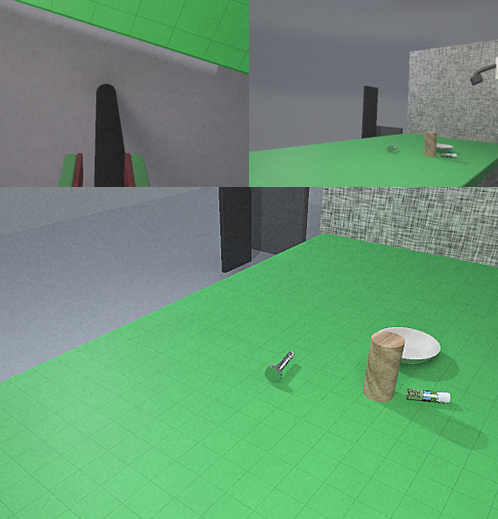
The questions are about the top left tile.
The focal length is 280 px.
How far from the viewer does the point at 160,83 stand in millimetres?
1274

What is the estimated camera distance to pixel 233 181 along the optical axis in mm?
1515

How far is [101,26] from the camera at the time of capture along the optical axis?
0.798 ft

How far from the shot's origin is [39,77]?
1214mm

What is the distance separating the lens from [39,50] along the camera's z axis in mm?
1170

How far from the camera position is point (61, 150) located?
4.469ft

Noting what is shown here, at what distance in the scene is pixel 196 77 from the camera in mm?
1279

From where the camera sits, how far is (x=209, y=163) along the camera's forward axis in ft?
4.789

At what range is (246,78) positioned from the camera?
1301 millimetres
